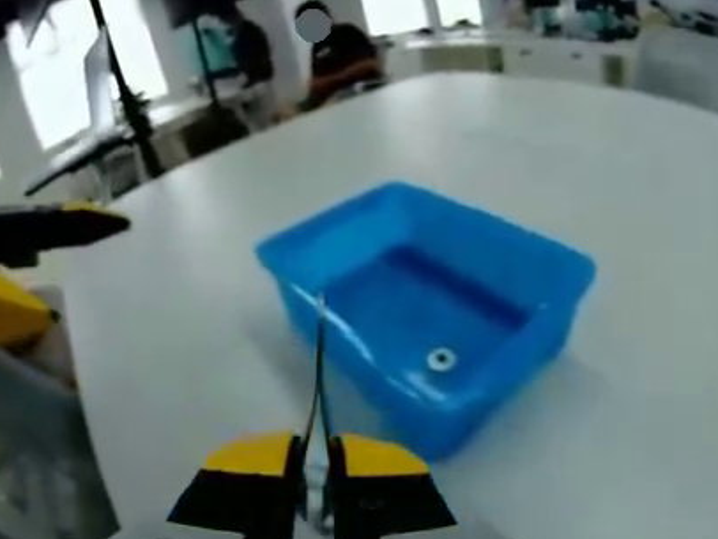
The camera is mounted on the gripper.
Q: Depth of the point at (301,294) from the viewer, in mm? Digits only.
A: 198
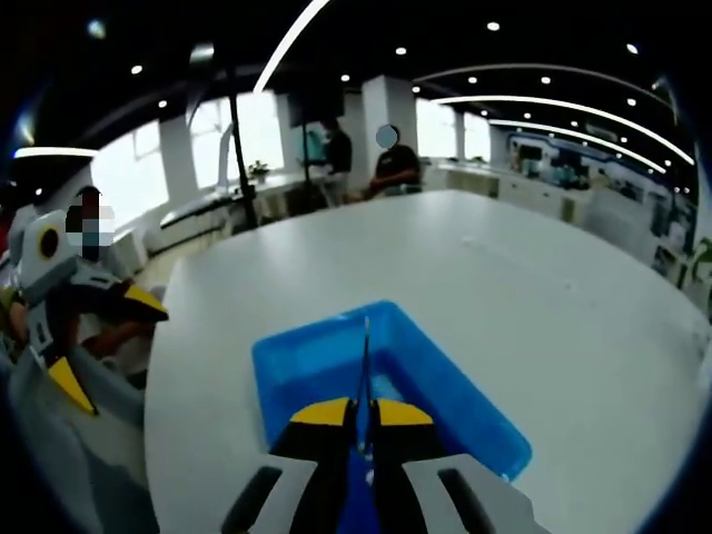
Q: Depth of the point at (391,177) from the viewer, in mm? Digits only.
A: 1958
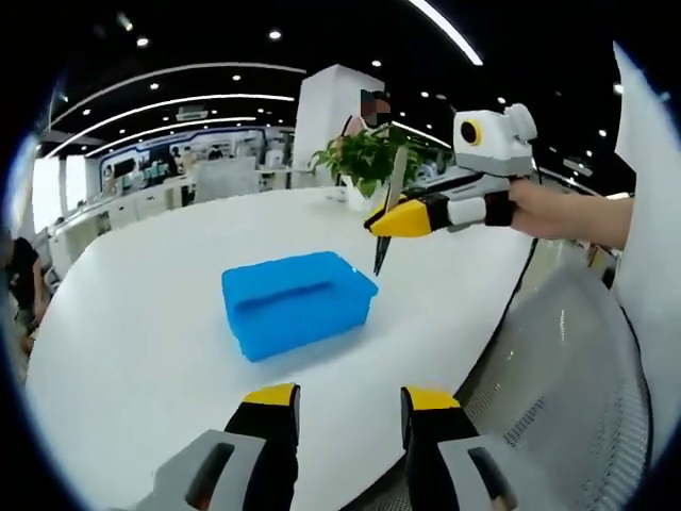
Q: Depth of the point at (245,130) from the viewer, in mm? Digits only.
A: 3690
